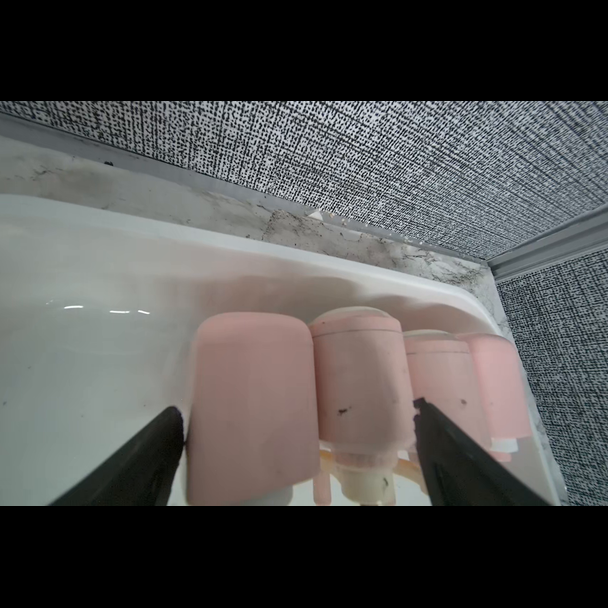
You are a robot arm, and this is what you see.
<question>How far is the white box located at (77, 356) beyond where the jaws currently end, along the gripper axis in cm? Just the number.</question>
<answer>3.7</answer>
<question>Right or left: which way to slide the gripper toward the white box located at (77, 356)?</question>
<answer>left</answer>
